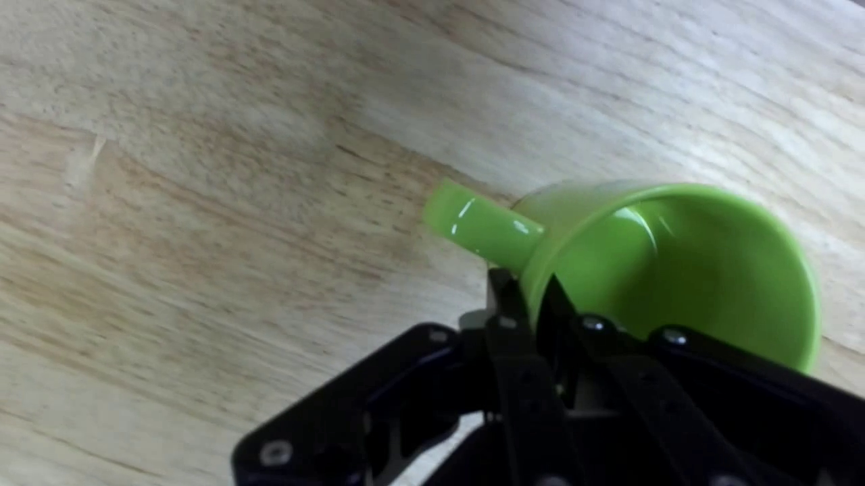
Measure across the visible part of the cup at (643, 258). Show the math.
Actual size ≈ 12.4 cm
Opposite edges: (423, 218), (819, 290)
Apparent size = √((819 − 423)² + (290 − 218)²) = 402 px
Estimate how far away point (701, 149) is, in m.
0.228
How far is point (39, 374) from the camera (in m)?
0.239
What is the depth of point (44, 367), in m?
0.238
